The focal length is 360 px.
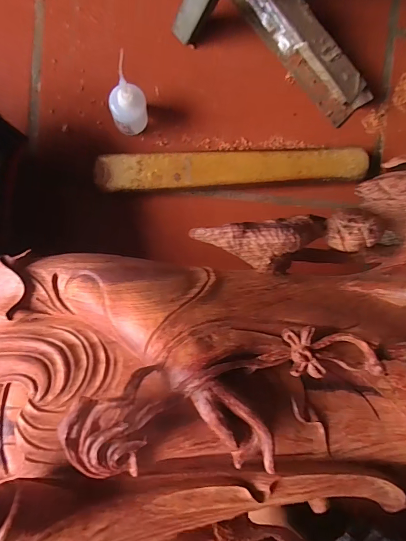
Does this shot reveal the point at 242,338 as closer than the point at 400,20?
Yes

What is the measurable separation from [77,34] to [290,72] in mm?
239

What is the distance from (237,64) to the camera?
41.3 centimetres

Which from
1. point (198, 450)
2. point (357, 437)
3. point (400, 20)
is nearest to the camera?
point (198, 450)

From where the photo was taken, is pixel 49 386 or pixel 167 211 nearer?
pixel 49 386

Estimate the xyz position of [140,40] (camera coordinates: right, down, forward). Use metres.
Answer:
(-0.068, -0.253, 0.398)

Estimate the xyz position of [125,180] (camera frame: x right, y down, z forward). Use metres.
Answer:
(-0.083, -0.096, 0.386)

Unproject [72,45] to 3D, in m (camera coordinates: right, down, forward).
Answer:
(-0.141, -0.243, 0.392)

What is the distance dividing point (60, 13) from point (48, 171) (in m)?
0.167

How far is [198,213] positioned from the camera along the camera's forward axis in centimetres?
42.4

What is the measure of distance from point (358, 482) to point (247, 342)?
0.114 meters

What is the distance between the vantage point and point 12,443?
0.530 ft

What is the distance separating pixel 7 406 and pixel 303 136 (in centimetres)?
40.4

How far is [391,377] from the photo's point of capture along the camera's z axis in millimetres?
199

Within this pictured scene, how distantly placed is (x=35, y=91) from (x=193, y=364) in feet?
1.240

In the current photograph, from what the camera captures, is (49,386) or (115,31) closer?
(49,386)

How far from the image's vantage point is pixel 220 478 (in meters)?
0.169

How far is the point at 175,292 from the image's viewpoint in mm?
178

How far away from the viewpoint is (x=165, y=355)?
0.160m

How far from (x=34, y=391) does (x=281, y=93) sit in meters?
0.403

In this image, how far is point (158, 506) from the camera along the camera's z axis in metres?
0.156

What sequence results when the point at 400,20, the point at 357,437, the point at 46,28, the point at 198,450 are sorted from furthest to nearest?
the point at 400,20 > the point at 46,28 > the point at 357,437 > the point at 198,450

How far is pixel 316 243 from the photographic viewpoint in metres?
0.238
